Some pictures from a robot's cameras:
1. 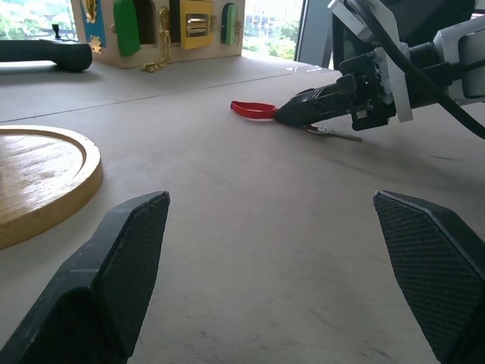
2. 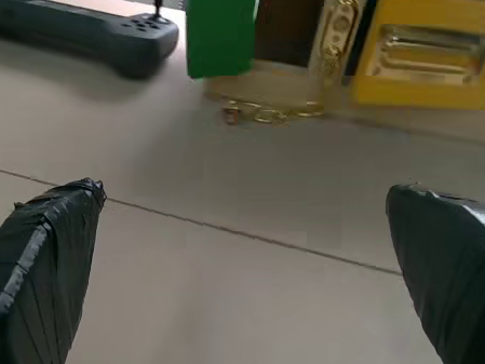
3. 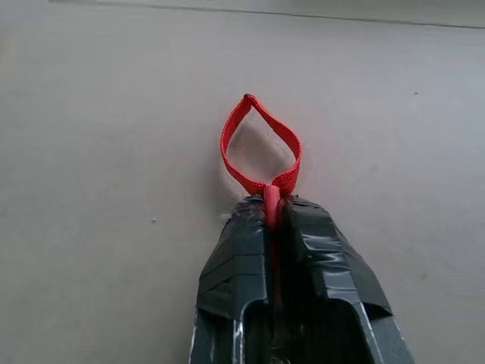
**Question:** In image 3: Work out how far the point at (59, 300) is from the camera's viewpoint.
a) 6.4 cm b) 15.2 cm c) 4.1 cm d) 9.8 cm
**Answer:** d)

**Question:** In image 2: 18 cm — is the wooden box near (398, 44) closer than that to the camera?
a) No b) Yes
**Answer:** a)

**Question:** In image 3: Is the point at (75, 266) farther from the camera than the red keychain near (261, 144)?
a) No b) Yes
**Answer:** a)

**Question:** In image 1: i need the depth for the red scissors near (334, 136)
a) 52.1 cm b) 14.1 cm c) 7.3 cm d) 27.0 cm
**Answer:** d)

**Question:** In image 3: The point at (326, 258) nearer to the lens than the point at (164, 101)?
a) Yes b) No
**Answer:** a)

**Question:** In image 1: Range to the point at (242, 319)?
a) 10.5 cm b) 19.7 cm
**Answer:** a)

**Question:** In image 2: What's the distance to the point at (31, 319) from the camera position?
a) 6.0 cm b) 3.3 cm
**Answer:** a)

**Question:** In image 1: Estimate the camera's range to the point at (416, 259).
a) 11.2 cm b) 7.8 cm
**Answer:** b)

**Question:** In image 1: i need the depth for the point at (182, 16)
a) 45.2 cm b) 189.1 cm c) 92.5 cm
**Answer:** a)

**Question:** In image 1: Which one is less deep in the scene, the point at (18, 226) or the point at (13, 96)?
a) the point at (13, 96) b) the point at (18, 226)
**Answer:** b)

